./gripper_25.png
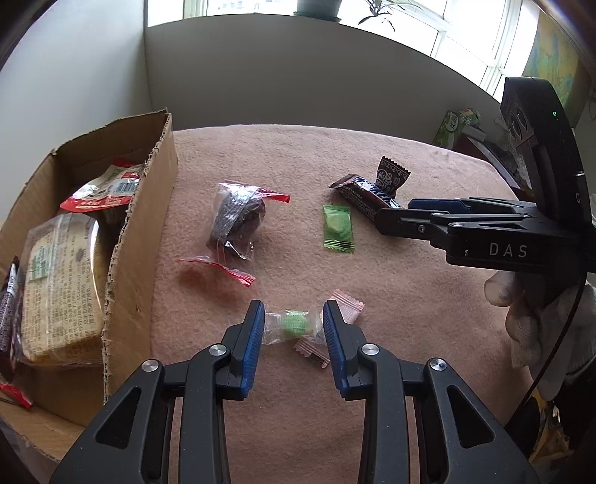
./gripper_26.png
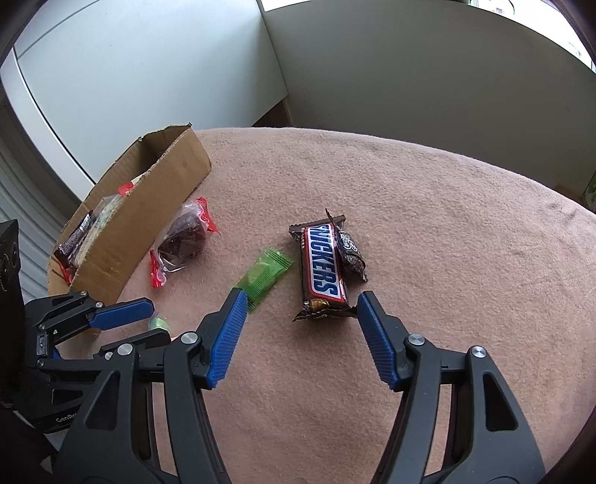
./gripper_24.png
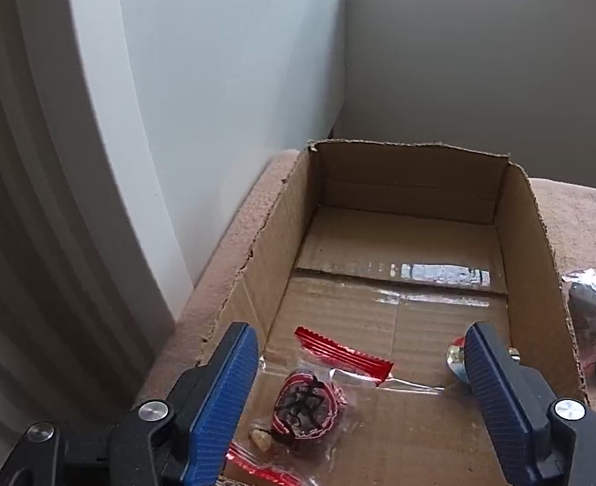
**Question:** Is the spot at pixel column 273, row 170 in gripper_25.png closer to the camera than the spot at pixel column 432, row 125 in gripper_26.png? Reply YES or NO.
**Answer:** YES

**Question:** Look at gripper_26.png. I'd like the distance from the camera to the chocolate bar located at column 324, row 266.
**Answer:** about 133 millimetres

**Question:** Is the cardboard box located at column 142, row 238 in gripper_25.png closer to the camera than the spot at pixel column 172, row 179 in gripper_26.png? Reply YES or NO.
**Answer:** YES

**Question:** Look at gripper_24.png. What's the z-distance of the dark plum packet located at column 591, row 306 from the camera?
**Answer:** about 215 millimetres

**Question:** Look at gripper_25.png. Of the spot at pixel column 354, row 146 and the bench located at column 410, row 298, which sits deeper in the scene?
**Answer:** the spot at pixel column 354, row 146

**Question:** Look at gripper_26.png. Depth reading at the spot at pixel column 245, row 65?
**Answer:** about 485 millimetres

